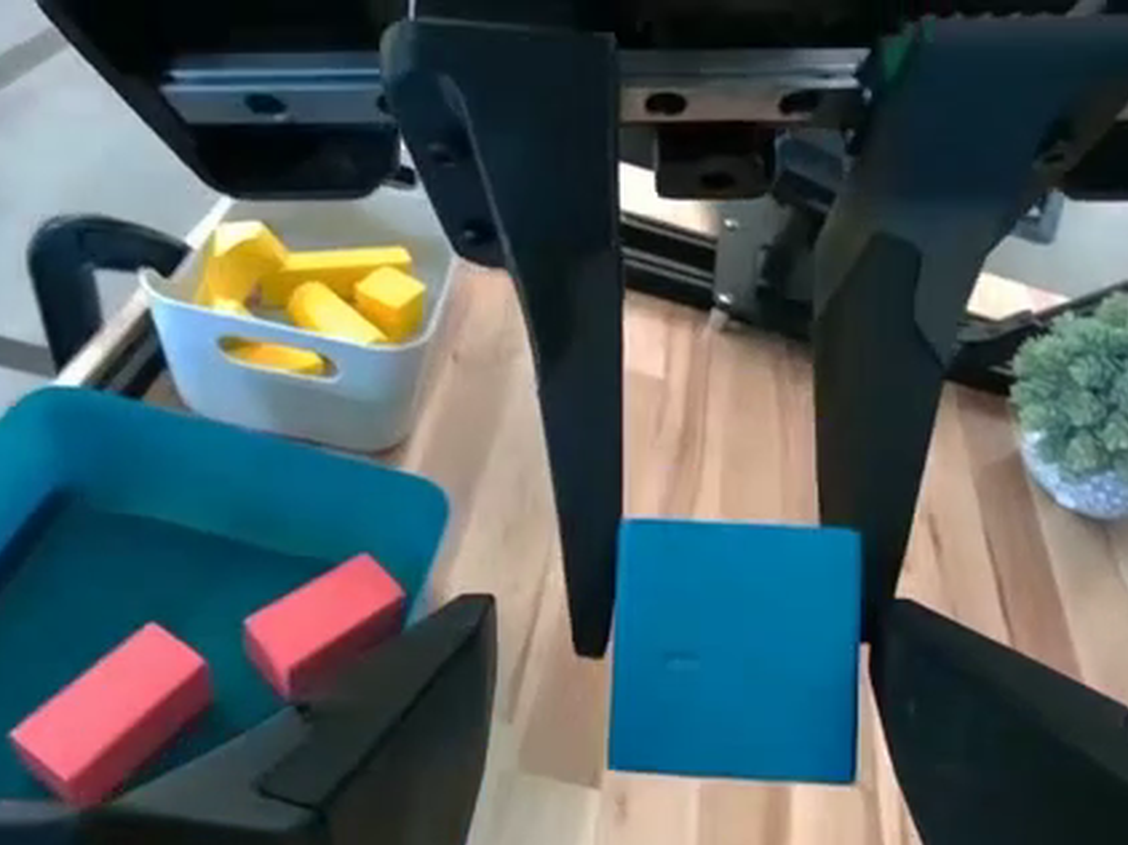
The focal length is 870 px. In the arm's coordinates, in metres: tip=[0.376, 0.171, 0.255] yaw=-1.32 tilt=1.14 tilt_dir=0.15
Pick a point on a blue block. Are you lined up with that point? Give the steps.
Blue block: at (736, 592)
Where the gripper would land if it went straight down: (700, 640)
Error right in the image ≈ 0.004 m
Error up in the image ≈ 0.003 m
Image right, in the arm's axes = (cos(yaw), sin(yaw)) = (cos(-1.32), sin(-1.32)) = (0.248, -0.969)
Image up, in the arm's axes = (-sin(yaw), cos(yaw)) = (0.969, 0.248)
Move = error right · image right + error up · image up = 0.004 · (0.248, -0.969) + 0.003 · (0.969, 0.248) = (0.004, -0.003) m
New position = tip + move = (0.376, 0.171) + (0.004, -0.003) = (0.380, 0.168) m
Length of the move = √(0.004² + (-0.003)²) = 0.005 m
Lined up (within 0.02 m)? 0.005 < 0.02, so yes
